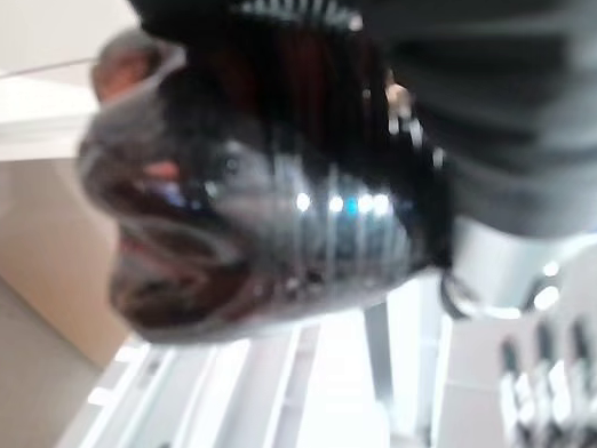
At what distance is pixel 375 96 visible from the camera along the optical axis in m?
0.077

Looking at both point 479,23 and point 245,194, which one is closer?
point 479,23

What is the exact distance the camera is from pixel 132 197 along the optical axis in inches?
2.60

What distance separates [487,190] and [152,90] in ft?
0.226

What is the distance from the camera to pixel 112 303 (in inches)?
3.32

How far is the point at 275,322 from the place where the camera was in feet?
0.265

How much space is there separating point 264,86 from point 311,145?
15mm

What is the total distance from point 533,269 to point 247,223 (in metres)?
0.071

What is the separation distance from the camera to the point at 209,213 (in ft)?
0.221

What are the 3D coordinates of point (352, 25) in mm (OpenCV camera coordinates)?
(11, -41, 76)

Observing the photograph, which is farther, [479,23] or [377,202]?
[377,202]

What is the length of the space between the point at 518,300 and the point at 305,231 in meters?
0.067

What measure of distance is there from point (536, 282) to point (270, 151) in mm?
77

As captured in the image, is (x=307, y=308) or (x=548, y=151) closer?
(x=548, y=151)

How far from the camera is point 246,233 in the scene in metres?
0.071

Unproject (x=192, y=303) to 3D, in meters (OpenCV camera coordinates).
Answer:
(-0.023, 0.017, 0.077)

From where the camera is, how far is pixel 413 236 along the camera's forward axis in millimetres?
80

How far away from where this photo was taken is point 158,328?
0.079 meters

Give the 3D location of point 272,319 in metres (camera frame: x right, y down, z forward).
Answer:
(-0.006, 0.022, 0.080)

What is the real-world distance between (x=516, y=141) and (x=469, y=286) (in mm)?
53

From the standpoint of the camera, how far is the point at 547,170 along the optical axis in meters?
0.061
